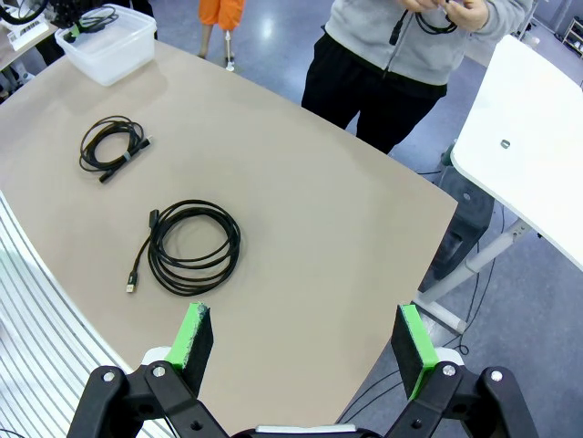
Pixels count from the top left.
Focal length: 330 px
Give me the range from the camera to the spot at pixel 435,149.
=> 1912 millimetres
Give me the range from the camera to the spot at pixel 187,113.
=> 668 millimetres
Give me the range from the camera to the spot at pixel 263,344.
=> 460 millimetres
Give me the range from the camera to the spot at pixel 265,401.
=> 421 millimetres
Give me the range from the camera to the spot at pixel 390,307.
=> 499 millimetres
